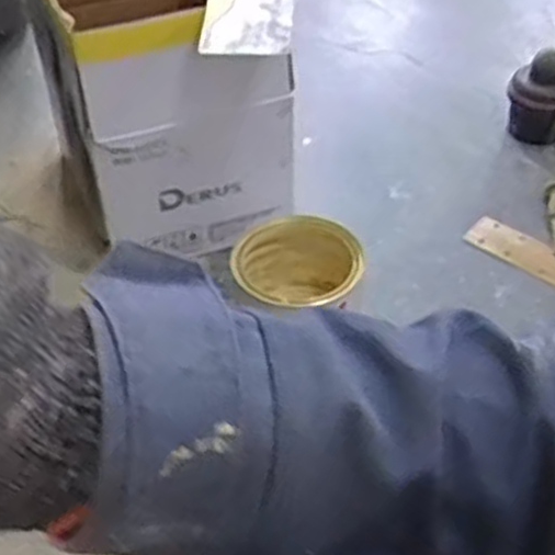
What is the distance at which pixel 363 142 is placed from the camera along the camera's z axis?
1.481 meters

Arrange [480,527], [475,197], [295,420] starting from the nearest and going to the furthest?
[295,420] < [480,527] < [475,197]

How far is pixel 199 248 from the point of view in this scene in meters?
1.270

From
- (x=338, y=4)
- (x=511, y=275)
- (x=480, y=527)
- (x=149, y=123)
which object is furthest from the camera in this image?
(x=338, y=4)

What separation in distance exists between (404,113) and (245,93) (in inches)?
21.21

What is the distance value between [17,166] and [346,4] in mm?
808

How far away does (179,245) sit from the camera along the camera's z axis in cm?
124.3

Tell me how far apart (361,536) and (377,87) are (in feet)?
4.915

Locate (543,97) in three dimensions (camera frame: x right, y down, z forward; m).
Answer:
(0.442, -0.298, 1.433)

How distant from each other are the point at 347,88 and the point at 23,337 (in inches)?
59.23

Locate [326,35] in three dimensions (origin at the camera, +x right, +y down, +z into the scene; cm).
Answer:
(9.9, -48.0, 175.1)

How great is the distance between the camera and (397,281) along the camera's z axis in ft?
3.939

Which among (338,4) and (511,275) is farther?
(338,4)

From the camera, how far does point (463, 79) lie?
1.705m

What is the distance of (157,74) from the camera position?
104.5 cm

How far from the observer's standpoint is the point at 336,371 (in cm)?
26.7

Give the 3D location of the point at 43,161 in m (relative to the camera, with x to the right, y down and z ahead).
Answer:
(-0.367, -0.180, 1.383)

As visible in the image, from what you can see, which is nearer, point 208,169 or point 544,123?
point 208,169

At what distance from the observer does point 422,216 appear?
132.3 centimetres

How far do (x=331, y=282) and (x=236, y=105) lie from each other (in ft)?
0.894

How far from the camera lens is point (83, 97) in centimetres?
104.2

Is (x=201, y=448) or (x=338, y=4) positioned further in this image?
(x=338, y=4)

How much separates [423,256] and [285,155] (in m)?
0.250
